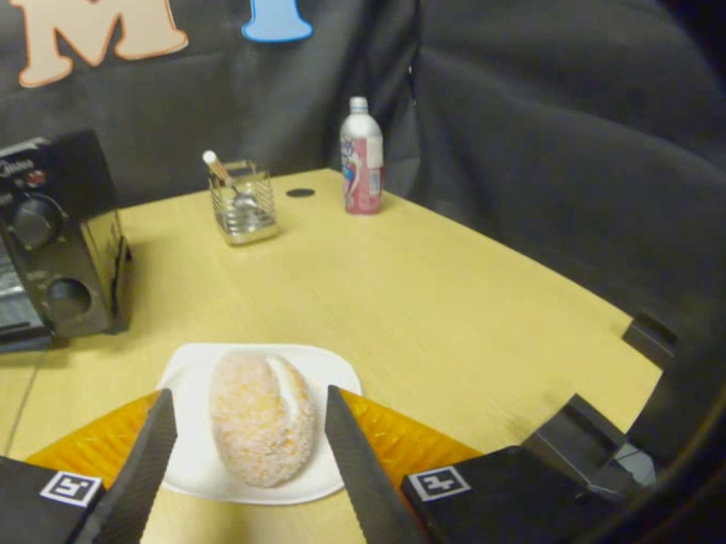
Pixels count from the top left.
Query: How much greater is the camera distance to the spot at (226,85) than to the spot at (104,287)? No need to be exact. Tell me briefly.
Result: Depth difference is 34 centimeters.
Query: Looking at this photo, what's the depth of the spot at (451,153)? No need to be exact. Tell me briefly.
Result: That's 83 centimeters.
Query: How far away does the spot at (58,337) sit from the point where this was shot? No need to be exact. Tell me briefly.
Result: Maybe 22 centimeters.
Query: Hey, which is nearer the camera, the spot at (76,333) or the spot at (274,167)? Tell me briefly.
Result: The spot at (76,333) is nearer.
